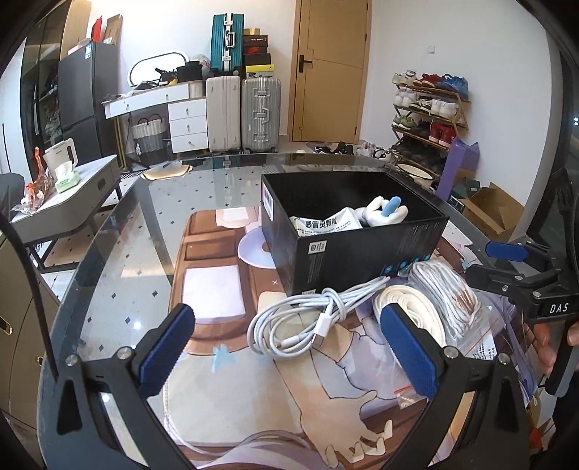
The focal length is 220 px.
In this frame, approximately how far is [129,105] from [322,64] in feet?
6.650

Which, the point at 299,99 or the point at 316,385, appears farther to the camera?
the point at 299,99

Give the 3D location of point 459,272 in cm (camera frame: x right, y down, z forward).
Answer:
(23.1, 4.3, 23.2)

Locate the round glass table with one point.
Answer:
(119, 253)

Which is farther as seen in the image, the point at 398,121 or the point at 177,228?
the point at 398,121

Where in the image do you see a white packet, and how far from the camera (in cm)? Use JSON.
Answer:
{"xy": [325, 225], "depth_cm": 22.2}

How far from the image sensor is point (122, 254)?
22.7 cm

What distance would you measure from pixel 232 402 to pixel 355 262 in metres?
0.145

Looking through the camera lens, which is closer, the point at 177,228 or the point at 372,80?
the point at 177,228

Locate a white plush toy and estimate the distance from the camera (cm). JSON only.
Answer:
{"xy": [383, 213], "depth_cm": 22.5}

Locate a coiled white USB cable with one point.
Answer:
(300,321)

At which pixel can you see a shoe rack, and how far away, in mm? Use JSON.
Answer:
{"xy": [430, 108], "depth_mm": 1174}

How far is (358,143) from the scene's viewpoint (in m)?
2.565

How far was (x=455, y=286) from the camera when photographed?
0.556 feet

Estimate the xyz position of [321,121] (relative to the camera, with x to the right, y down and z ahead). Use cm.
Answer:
(39.2, -141.4, 235.9)

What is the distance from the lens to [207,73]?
4.749 ft

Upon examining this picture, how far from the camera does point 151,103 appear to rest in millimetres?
1371

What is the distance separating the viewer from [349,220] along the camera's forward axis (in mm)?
221

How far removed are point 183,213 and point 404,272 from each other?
0.303 metres

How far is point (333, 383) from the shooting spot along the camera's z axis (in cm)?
13.5

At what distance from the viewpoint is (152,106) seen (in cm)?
141.0

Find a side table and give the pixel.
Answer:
(65, 195)

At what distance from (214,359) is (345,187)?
24.1cm
